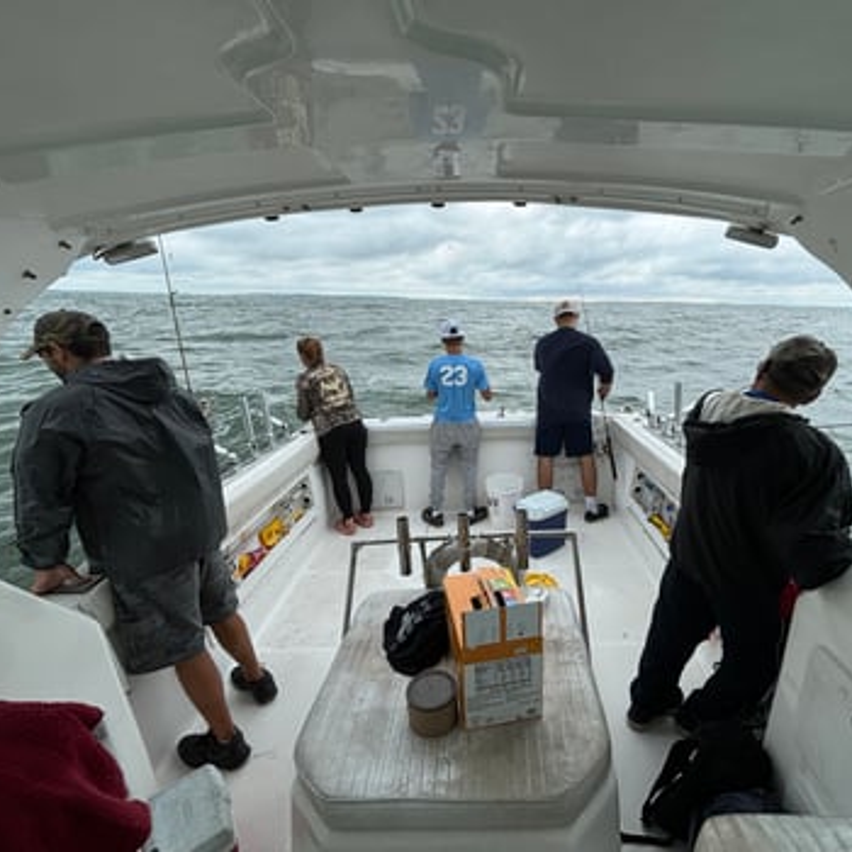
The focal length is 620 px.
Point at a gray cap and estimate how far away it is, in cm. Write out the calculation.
Location: (66, 329)
Endpoints: (32, 337), (105, 327)
Size in pixels = sqrt((105 - 32)^2 + (337 - 327)^2) = 74 px
True size ≈ 22.9 cm
Depth = focal length * true size / size in pixels = 620 * 22.9 / 74 = 191.9 cm
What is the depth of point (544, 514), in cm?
376.3
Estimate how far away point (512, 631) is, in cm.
162.8
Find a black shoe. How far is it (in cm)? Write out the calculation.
Location: (213, 750)
Endpoints: (178, 748), (251, 750)
Size in pixels = sqrt((251 - 178)^2 + (750 - 748)^2) = 73 px
True size ≈ 26.5 cm
Depth = focal length * true size / size in pixels = 620 * 26.5 / 73 = 225.1 cm
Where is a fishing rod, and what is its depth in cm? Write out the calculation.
Location: (602, 407)
Endpoints: (580, 293), (614, 478)
Size in pixels = sqrt((614 - 580)^2 + (478 - 293)^2) = 188 px
True size ≈ 134.2 cm
Depth = focal length * true size / size in pixels = 620 * 134.2 / 188 = 442.6 cm
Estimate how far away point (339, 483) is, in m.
4.159
